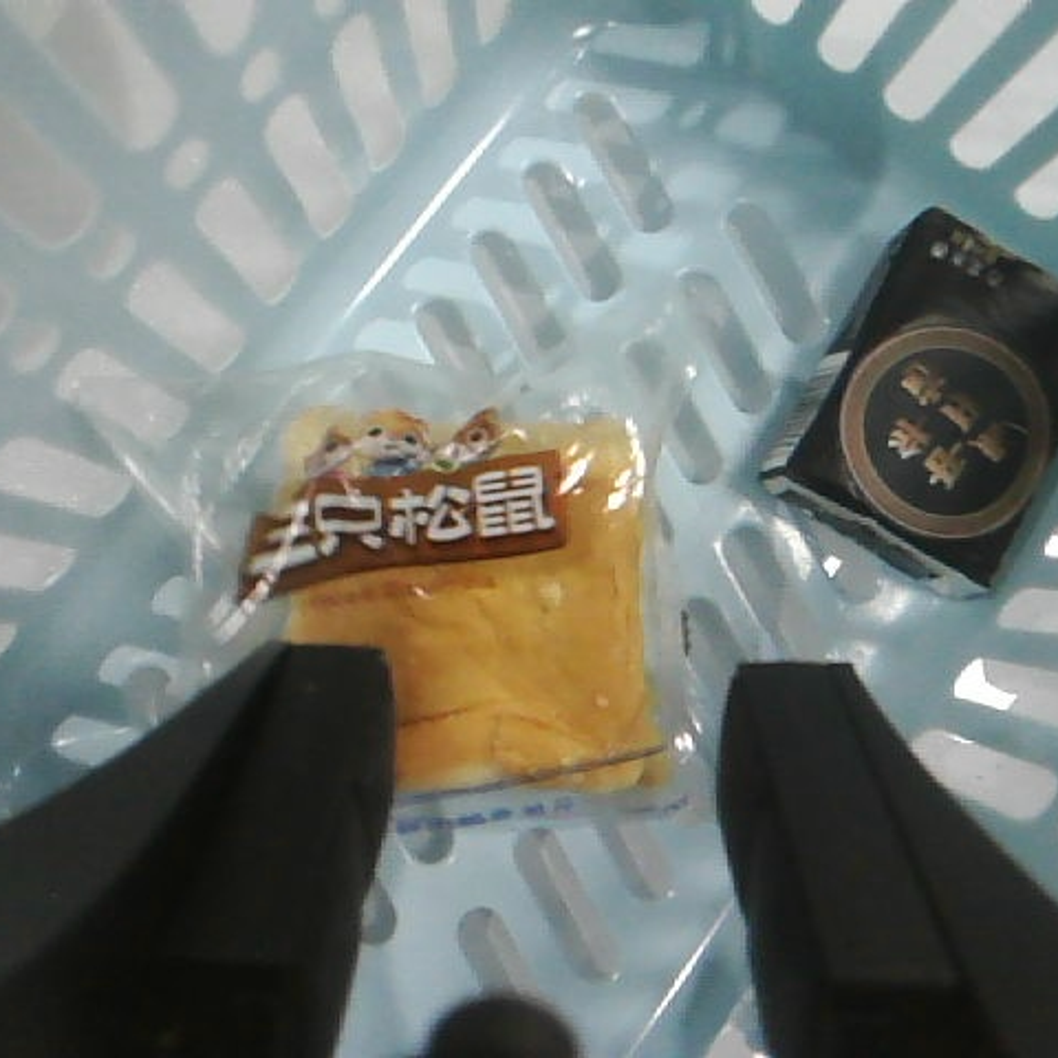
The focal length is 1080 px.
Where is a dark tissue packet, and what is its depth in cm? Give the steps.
Position in the image: (933, 417)
Edges: (865, 543), (1029, 263)
Size in pixels = sqrt((1029 - 865)^2 + (543 - 263)^2) = 324 px
True size: about 7.5 cm
Distance from the camera = focal length * true size / size in pixels = 1080 * 7.5 / 324 = 25.0 cm
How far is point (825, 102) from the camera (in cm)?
26.6
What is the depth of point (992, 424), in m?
0.245
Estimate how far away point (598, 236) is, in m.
0.273
